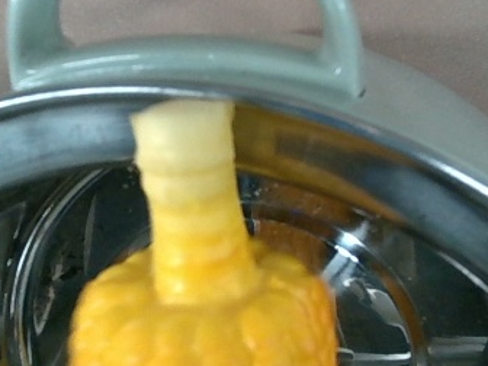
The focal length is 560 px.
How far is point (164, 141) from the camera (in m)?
0.10
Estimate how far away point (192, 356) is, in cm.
10.5
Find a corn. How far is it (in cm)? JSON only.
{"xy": [204, 343], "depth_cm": 10.7}
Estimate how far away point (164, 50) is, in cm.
11.0
